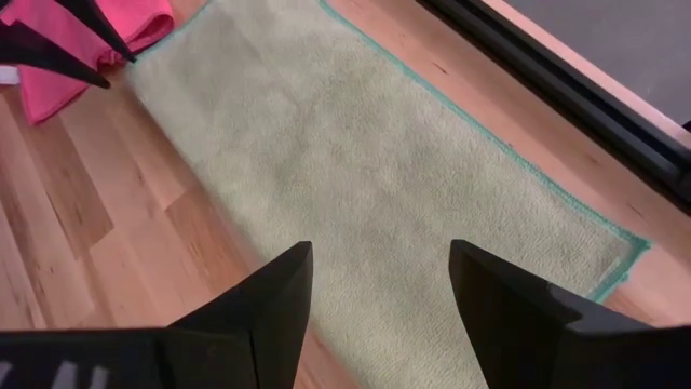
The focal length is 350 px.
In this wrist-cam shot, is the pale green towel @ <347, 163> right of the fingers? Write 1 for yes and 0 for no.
0
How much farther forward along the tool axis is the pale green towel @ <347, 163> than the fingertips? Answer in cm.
~16.5 cm
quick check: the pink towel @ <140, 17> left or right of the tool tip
left
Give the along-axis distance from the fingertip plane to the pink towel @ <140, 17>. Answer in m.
~0.274 m
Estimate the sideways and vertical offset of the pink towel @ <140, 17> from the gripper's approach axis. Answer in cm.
21.3 cm to the left, 9.9 cm up
